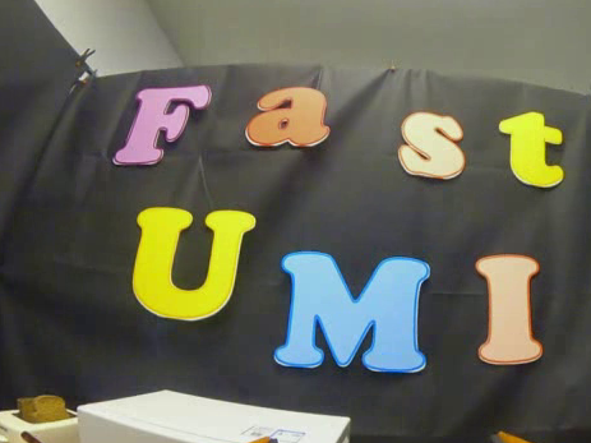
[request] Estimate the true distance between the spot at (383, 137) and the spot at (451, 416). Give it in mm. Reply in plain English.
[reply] distance from the spot at (383, 137) to the spot at (451, 416) is roughly 861 millimeters
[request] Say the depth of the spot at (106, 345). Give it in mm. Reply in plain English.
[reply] From the look of it, the spot at (106, 345) is 964 millimeters from the camera.
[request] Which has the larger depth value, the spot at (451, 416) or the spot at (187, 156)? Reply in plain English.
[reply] Of the spot at (451, 416) and the spot at (187, 156), the camera is farther from the spot at (187, 156).
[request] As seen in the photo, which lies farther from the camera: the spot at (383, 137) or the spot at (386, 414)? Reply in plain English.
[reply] Checking the spot at (383, 137) against the spot at (386, 414), the farther from the camera turns out to be the spot at (383, 137).
